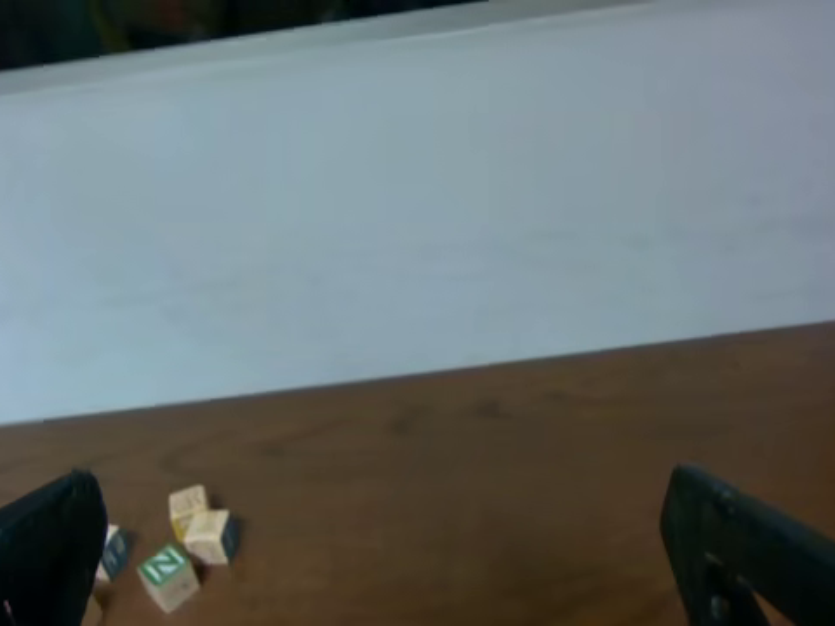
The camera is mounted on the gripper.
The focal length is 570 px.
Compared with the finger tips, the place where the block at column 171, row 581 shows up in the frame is lower.
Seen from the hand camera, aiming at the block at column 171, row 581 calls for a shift down.
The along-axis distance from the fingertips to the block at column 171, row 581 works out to 8.6 inches.
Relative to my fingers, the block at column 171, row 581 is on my left.
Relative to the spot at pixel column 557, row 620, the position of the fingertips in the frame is higher.
